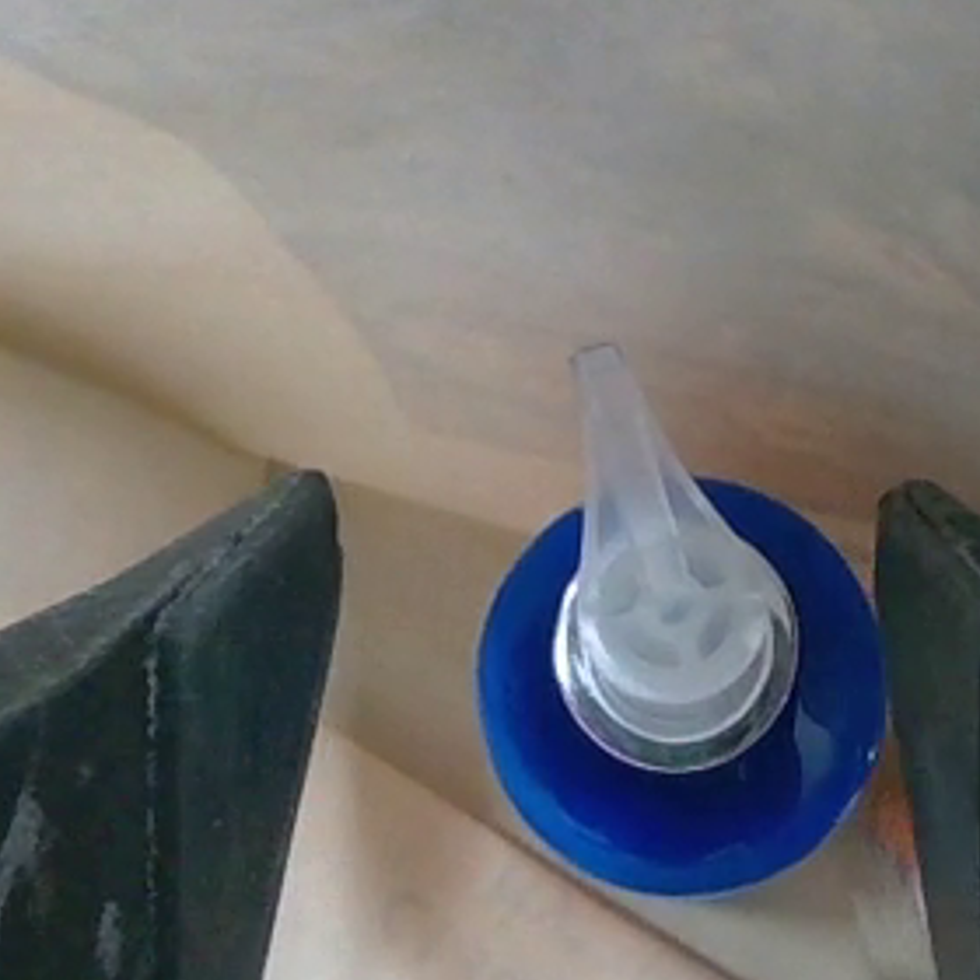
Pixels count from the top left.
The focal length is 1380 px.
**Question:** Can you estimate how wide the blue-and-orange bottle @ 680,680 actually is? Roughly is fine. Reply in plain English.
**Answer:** 5 cm

